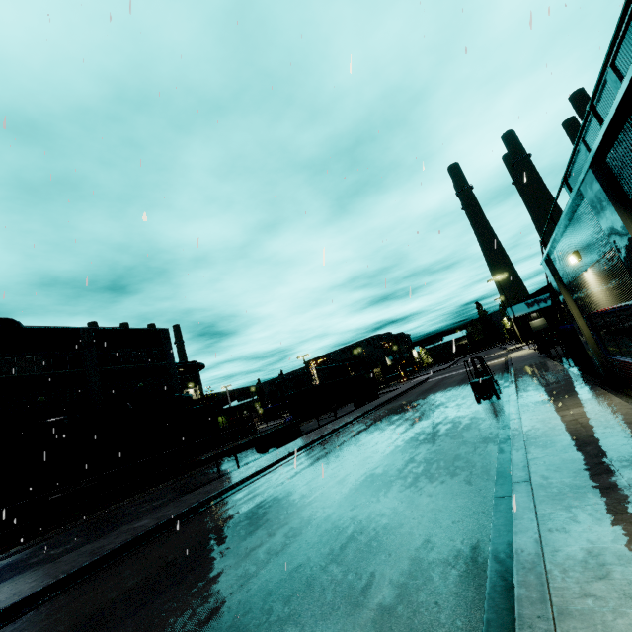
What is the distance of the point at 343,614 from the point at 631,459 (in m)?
5.38

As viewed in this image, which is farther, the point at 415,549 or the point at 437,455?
the point at 437,455

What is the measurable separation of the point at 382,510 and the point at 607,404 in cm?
699

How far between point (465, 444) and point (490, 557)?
619 centimetres

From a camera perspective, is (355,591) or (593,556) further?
(355,591)

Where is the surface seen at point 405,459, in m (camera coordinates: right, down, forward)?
(2.98, 4.79, 10.53)

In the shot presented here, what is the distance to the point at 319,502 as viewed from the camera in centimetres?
905

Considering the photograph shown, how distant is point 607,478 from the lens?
16.5 ft

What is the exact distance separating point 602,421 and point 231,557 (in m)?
9.31

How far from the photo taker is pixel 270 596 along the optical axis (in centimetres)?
523

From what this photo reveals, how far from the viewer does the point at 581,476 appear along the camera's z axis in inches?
211

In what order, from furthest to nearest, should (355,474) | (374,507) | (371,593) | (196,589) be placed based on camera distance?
(355,474), (374,507), (196,589), (371,593)

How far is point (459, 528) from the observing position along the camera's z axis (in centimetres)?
546

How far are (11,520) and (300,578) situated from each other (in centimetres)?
2262

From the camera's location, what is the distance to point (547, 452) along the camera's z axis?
6770mm

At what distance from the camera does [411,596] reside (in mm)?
4215

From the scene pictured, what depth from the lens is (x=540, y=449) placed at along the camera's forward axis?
23.1 feet

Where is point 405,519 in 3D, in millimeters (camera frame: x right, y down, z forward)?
(1806, 4121, 6387)

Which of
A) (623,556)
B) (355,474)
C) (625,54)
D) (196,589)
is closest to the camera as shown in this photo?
(623,556)

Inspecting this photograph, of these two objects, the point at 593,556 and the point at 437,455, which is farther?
the point at 437,455

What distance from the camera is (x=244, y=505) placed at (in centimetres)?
1122

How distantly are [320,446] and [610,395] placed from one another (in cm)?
1348

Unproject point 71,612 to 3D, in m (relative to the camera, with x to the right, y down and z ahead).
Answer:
(-5.40, 6.56, 6.99)
